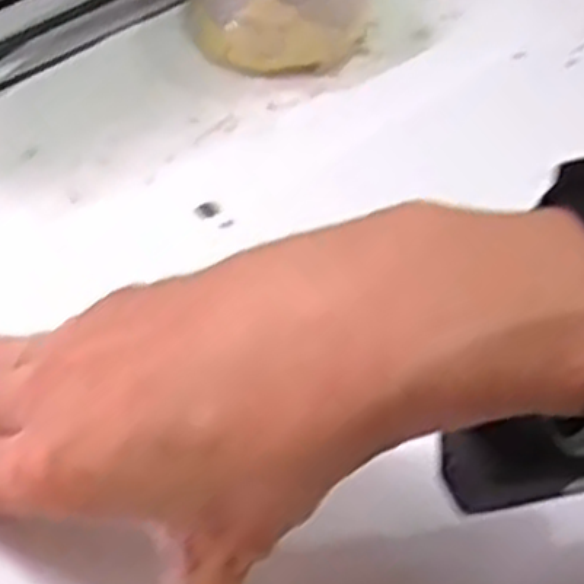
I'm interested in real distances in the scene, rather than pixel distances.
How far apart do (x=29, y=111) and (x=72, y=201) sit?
7.3 cm

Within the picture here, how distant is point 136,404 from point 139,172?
211mm

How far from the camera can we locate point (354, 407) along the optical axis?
226 millimetres

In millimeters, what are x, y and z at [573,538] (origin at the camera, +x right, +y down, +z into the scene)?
(88, 78, 335)

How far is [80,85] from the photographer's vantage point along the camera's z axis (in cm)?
49.0

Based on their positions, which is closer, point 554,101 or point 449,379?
point 449,379

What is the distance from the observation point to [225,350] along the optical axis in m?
0.237

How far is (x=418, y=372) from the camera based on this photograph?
22.3 cm

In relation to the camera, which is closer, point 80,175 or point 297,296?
point 297,296

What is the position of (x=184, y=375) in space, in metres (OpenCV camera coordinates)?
(-0.025, 0.019, 0.241)

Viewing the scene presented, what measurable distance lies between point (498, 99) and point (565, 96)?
29 mm

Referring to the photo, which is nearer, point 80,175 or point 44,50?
point 80,175

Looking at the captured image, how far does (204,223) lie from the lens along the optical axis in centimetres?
41.3

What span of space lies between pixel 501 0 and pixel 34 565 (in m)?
0.365

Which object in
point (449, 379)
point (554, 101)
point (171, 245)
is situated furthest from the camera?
point (554, 101)

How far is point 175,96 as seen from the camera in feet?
1.566

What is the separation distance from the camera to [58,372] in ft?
0.894

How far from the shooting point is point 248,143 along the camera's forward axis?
0.457 metres

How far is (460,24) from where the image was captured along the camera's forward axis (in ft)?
1.715

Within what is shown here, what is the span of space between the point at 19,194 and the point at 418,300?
0.817ft

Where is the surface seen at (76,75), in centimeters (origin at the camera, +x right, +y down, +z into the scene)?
(-10.1, -10.1, 49.7)

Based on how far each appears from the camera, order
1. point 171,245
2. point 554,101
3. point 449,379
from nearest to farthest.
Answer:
1. point 449,379
2. point 171,245
3. point 554,101

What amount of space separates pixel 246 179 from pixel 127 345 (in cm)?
18.9
